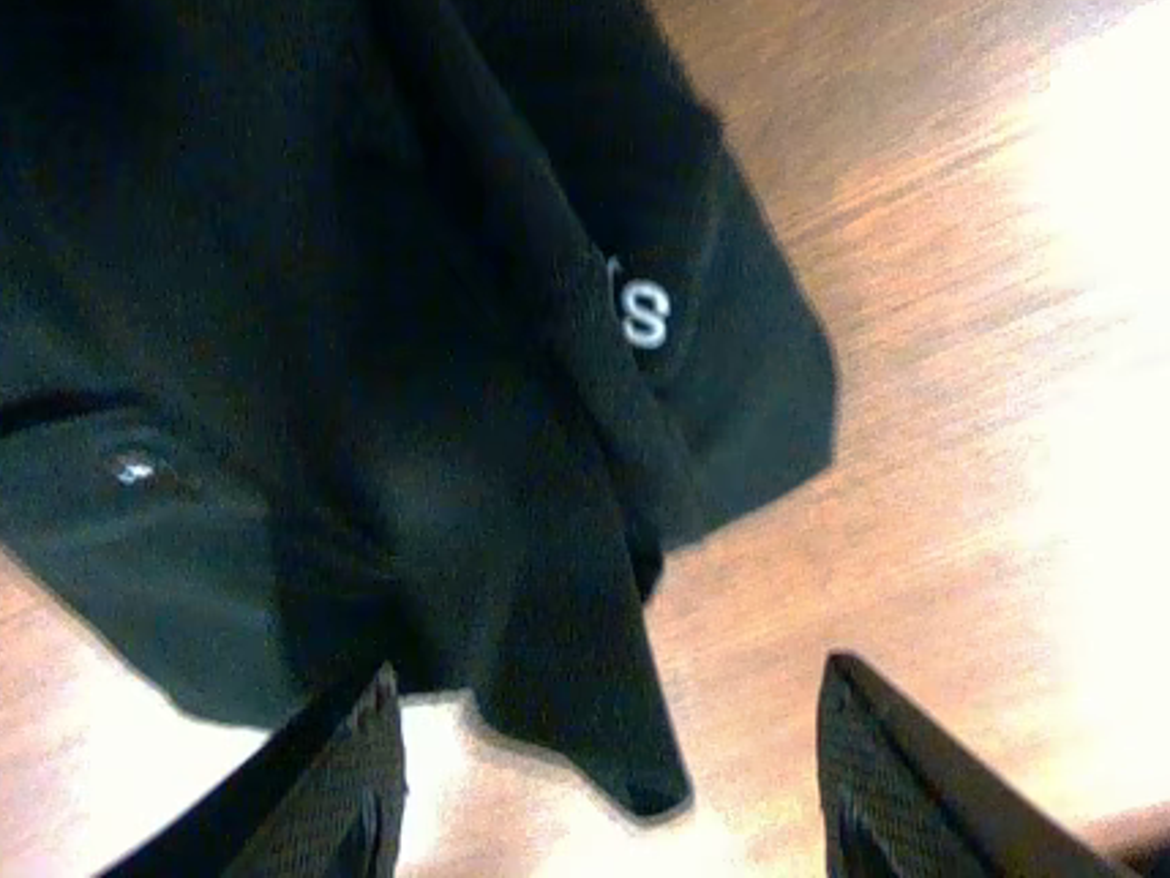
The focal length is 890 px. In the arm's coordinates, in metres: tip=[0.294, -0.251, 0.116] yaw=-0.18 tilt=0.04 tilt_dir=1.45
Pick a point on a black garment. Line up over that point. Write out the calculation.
Black garment: at (83, 214)
Going straight down, the gripper lands at: (613, 316)
Error right in the picture: about -0.086 m
Error up in the picture: about 0.036 m
Picture right, in the arm's axes = (cos(yaw), sin(yaw)) = (cos(-0.18), sin(-0.18)) = (0.984, -0.179)
Picture up, in the arm's axes = (-sin(yaw), cos(yaw)) = (0.179, 0.984)
Move = error right * picture right + error up * picture up = -0.086 * (0.984, -0.179) + 0.036 * (0.179, 0.984) = (-0.078, 0.051) m
Target = tip + move = (0.294, -0.251) + (-0.078, 0.051) = (0.216, -0.200) m
Distance to move = sqrt((-0.078)^2 + 0.051^2) = 0.093 m
Lined up already (within 0.02 m)? 0.093 >= 0.02, so no
